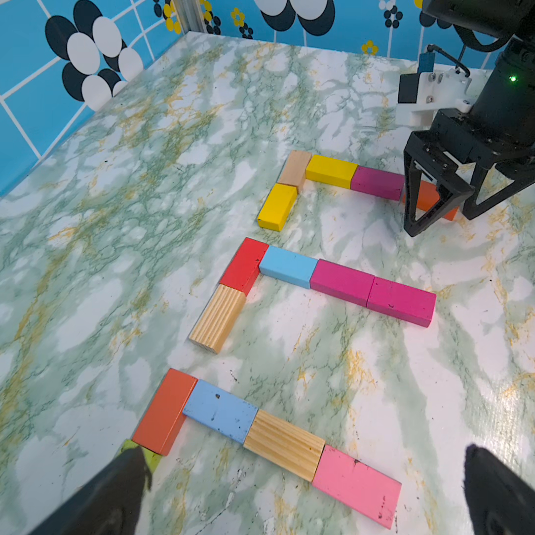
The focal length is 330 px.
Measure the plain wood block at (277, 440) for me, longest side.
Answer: Approximately 58 mm.
